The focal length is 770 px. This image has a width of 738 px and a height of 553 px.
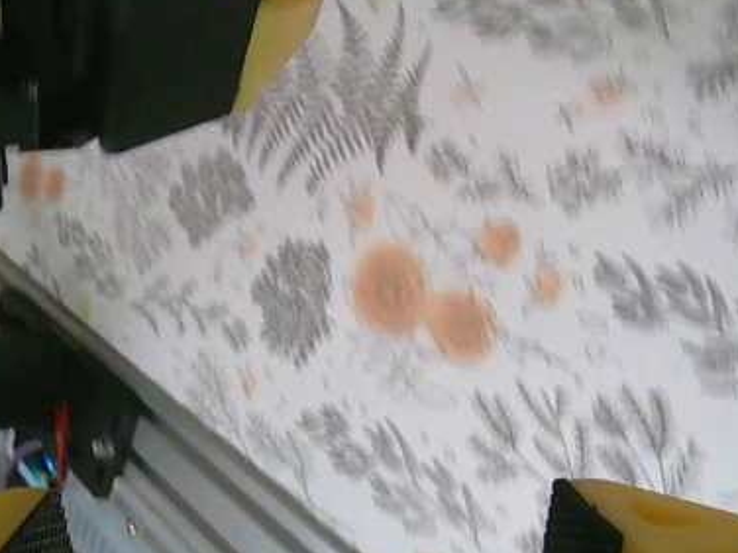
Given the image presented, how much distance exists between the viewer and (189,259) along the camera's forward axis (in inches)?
17.23

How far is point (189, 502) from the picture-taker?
1.394 ft

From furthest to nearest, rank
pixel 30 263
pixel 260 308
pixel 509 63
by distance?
pixel 30 263
pixel 260 308
pixel 509 63

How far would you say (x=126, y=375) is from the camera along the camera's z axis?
1.543 feet

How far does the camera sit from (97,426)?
46.9cm

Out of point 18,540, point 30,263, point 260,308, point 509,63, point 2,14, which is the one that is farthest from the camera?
point 30,263

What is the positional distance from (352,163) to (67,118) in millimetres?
191

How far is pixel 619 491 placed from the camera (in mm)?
89

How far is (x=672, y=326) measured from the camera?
0.883 feet

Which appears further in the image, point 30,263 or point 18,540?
point 30,263

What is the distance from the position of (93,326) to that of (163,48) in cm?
36.5

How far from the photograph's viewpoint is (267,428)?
1.277ft

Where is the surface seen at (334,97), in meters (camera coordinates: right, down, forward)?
(-0.017, -0.088, 0.373)

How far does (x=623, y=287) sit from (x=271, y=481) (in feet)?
0.65

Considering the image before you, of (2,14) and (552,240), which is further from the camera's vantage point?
(552,240)

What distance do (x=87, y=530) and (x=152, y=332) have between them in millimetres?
143

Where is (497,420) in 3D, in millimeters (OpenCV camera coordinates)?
(49, 56, 309)

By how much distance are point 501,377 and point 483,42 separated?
0.452 feet

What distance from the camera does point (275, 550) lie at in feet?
1.25

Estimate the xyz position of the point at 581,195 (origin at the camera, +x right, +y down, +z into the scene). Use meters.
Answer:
(0.078, -0.031, 0.291)

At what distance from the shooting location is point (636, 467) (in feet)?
0.90

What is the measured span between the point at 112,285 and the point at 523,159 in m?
0.29

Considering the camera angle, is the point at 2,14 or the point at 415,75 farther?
the point at 415,75
